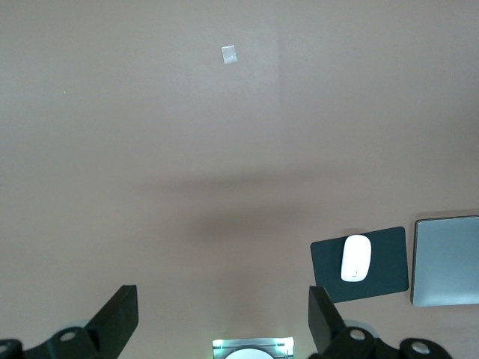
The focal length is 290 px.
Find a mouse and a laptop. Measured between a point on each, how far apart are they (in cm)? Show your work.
Mouse: pixel (355, 258), depth ≈ 62.0 cm
Laptop: pixel (447, 260), depth ≈ 62.9 cm
Offset in the image plane ≈ 20.5 cm
Depth offset = 62.9 - 62.0 = 0.9 cm
Distance = √(offset in the image plane² + depth offset²) = √(20.5² + 0.9²) = 20.5 cm
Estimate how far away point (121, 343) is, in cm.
13.1
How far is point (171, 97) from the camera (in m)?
0.559
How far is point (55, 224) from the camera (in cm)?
62.5
